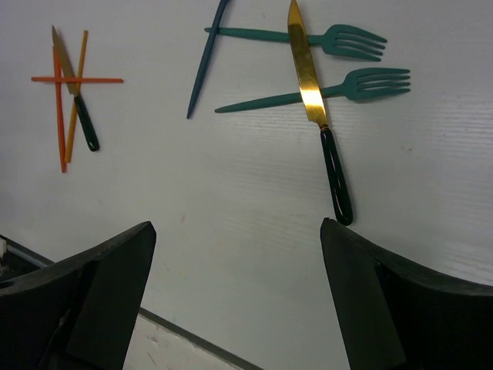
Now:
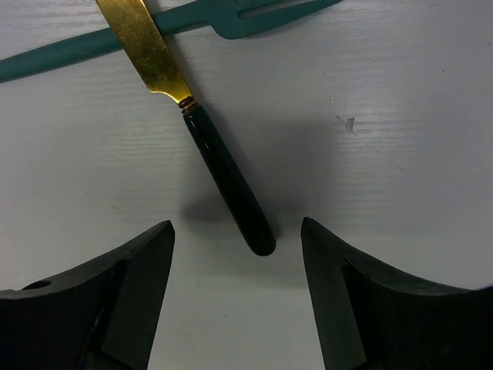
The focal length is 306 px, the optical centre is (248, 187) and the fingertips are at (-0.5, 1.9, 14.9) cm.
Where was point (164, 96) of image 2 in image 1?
[315, 126]
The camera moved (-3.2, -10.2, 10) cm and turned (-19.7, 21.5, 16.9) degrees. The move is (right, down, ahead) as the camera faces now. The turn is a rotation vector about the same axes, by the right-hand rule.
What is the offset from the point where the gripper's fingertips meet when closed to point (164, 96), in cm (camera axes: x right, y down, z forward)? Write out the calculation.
In image 1: (315, 126)
Lens distortion: small
Corrected for the turn = (315, 126) rotated by (19.7, -21.5, -16.9) degrees = (159, 1)
Disparity in y = 1 − 96 = -95 px
Pixels from centre = 1 − 187 = -186 px
Depth = (focal length × move down − pixels from centre × move ahead) / disparity = (306 × (-10.2) − (-186) × 10) / (-95) = (-3121.2 − (-1860)) / (-95) = -1261.2 / (-95) = 13.3 cm
Right of the camera = (x − centre x) × depth / focal length = (164 − 248) × 13.3 / 306 = -3.7 cm
Down from the camera = (y − centre y) × depth / focal length = (96 − 187) × 13.3 / 306 = -4.0 cm
From the fingertips = (right, down, depth) − fingertips = (-3.7, -4.0, 13.3) − (-0.5, 1.9, 14.9) = (-3.2, -5.9, -1.6) cm
If I closed now, would that point be between the fingertips? no
